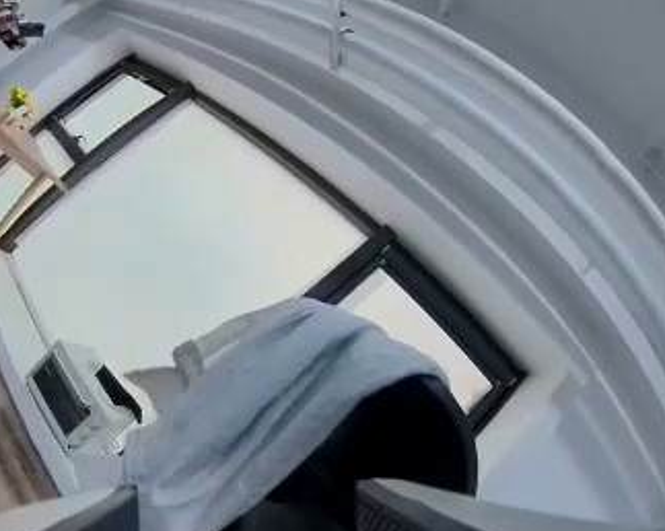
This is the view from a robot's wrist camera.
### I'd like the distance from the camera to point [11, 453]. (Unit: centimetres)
58.9 cm.

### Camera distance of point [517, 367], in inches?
54.5 in.

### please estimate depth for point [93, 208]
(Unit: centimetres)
157.8 cm.

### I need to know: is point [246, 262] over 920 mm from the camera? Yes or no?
Yes.

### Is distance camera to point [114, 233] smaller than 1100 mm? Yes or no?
No.

